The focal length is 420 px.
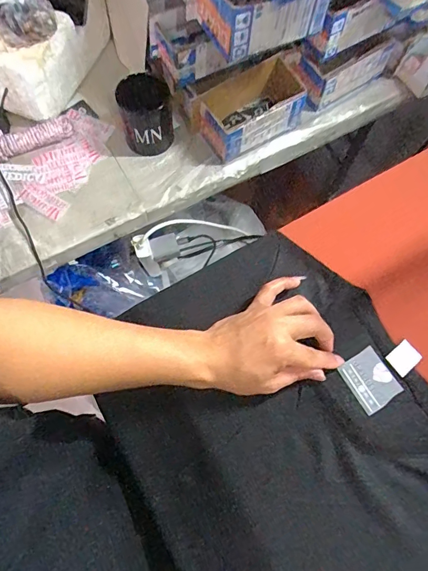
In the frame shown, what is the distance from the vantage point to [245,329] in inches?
15.85

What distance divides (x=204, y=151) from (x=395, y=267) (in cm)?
37.2

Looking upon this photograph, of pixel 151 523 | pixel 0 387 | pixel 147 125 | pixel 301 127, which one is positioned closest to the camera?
pixel 0 387

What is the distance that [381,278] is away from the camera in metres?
0.482

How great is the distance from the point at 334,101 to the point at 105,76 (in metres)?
0.433

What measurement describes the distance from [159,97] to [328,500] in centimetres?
56.4

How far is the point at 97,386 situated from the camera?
36.4cm

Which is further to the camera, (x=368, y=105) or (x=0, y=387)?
(x=368, y=105)

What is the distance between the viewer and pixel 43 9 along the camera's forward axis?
1.956 ft

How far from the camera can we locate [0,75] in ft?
2.120

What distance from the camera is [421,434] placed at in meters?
0.413

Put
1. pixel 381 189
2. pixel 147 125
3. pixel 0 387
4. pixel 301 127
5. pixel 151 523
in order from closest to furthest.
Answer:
1. pixel 0 387
2. pixel 151 523
3. pixel 381 189
4. pixel 147 125
5. pixel 301 127

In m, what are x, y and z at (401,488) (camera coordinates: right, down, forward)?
(0.180, 0.195, 0.399)

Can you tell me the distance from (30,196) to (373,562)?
26.13 inches

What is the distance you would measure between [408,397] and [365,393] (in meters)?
0.042

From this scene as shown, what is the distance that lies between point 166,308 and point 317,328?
0.544 feet

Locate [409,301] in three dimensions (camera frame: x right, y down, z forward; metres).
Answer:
(0.224, 0.018, 0.475)

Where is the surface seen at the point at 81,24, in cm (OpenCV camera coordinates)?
(-21.7, -42.6, 67.9)

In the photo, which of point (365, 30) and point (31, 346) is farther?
point (365, 30)

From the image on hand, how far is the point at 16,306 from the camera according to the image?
0.338 m

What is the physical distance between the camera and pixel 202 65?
2.039 ft

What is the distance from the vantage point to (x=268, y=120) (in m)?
0.652
